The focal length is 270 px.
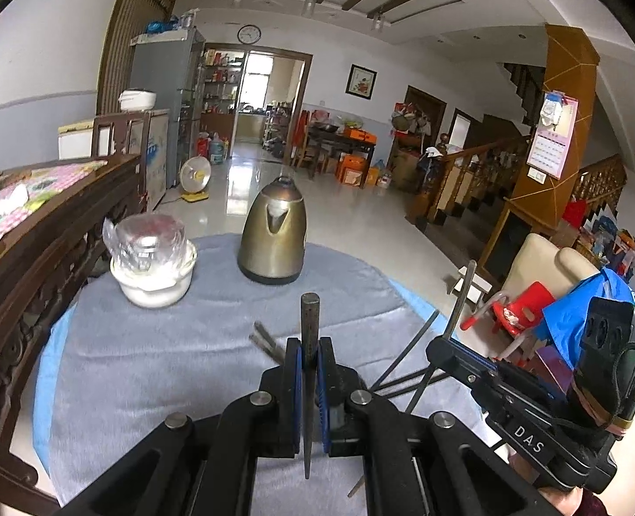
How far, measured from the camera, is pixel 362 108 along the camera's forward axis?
4.120 metres

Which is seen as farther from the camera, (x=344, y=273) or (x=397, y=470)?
(x=344, y=273)

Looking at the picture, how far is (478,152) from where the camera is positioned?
2.685 m

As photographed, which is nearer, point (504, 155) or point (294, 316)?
point (294, 316)

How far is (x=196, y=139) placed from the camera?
3239 mm

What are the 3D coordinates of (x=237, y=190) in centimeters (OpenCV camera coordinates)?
(-87.3, -75.6, 282.5)

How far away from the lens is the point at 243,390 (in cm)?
36.3

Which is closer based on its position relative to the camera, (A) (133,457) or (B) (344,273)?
(A) (133,457)

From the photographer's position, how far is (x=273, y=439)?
0.207ft

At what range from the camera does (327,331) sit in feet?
1.693

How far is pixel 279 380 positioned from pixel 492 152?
3.762 meters

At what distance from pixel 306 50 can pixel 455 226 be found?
3497 millimetres

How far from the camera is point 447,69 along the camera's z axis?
148.54 inches

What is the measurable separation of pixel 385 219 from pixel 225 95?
10.580 ft

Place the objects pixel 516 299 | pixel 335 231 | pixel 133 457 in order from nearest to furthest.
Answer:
pixel 133 457 → pixel 516 299 → pixel 335 231

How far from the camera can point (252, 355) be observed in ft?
1.388

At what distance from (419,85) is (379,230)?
3404mm

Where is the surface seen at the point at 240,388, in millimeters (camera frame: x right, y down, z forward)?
(-116, 197, 365)

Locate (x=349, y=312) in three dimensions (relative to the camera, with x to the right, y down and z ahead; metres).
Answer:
(0.070, 0.118, 0.579)

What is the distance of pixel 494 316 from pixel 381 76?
13.630 ft

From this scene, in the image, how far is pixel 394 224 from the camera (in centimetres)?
300.7

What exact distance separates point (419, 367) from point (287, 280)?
0.344 metres

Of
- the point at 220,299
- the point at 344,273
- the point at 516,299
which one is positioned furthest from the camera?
the point at 516,299
